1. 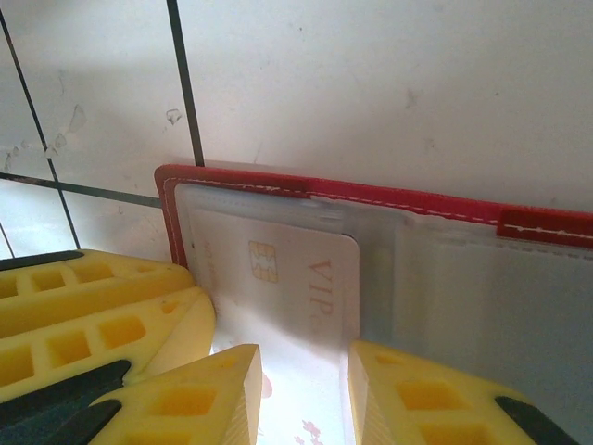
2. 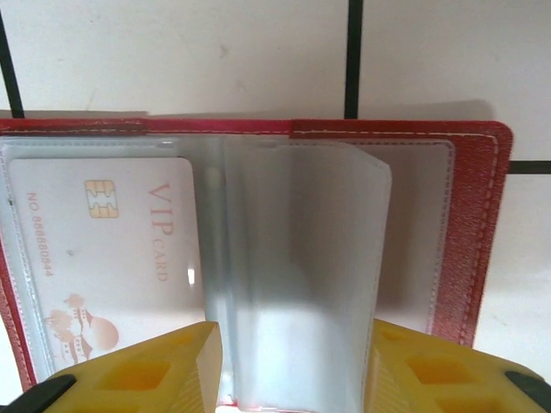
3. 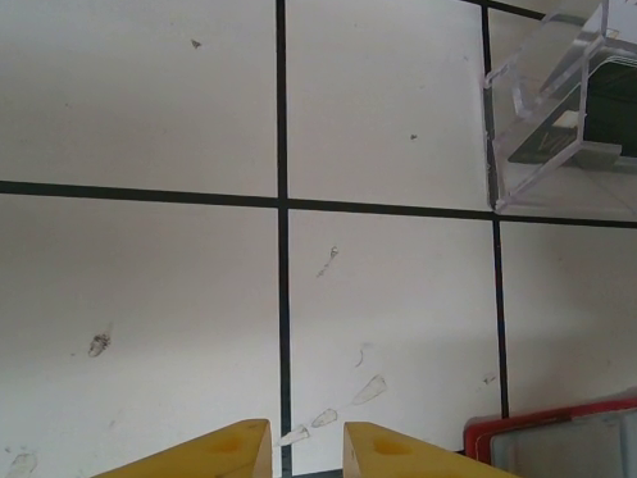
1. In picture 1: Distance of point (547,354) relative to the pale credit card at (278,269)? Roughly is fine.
6 centimeters
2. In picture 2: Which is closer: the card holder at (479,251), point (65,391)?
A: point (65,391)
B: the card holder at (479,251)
A
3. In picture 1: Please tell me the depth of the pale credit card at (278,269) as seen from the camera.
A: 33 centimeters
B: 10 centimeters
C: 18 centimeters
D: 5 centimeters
B
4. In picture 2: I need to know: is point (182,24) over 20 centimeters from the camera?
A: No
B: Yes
A
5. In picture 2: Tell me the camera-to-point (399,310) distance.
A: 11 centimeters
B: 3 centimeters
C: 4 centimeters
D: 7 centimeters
A
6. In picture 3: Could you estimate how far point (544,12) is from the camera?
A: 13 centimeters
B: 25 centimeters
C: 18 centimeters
B
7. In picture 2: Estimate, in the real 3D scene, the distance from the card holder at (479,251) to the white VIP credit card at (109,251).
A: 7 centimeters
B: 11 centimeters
B
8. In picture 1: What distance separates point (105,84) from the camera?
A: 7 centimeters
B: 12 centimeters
B
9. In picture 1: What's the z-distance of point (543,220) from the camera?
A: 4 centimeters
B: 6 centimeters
B
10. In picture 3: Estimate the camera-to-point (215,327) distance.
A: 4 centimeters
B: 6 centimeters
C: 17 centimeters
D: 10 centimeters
C
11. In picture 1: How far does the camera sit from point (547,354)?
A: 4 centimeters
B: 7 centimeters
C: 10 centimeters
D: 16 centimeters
B
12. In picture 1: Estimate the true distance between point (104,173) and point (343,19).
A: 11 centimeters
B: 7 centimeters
A
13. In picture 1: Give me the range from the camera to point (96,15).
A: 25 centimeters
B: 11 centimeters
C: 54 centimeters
B
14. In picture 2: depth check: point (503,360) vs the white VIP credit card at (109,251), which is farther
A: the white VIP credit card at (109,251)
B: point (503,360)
A
